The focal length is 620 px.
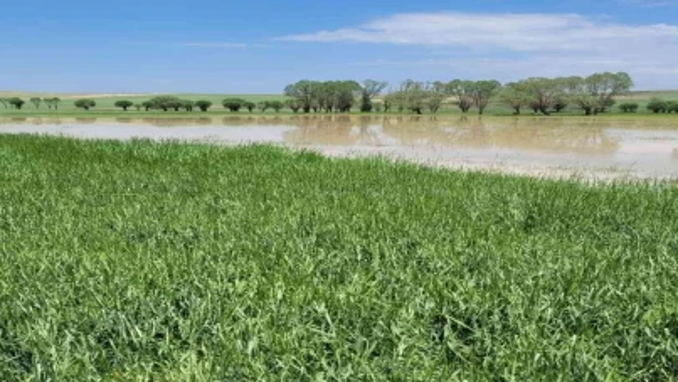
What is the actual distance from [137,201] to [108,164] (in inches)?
193

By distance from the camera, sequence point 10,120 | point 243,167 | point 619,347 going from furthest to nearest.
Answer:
point 10,120, point 243,167, point 619,347

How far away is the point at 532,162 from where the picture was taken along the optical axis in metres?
18.6

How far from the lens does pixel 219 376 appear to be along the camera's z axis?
8.75 ft

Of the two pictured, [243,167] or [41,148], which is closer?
[243,167]

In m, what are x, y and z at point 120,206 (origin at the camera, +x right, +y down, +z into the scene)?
(-2.59, 0.18, 7.12)

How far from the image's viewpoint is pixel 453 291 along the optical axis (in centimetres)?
389

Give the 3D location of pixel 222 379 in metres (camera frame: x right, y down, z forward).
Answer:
(-0.50, 0.82, 2.63)

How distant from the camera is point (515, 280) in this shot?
4.23 m

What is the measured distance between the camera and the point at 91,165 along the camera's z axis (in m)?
11.5

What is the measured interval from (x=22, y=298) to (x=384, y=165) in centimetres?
962

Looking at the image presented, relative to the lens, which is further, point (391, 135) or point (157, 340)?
point (391, 135)

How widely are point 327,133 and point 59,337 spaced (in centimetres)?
3126

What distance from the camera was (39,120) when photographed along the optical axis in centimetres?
5326

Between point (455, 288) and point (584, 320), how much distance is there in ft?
2.51

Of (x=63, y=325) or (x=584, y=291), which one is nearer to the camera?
(x=63, y=325)

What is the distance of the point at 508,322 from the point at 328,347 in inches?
41.1

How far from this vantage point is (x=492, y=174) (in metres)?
12.1

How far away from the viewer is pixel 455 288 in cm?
401

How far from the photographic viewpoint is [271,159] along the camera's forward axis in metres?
13.7

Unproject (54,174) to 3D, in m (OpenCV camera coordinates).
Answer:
(-4.91, -0.30, 10.31)

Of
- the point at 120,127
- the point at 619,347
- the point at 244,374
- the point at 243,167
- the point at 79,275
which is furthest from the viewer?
the point at 120,127

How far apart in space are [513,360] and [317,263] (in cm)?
195
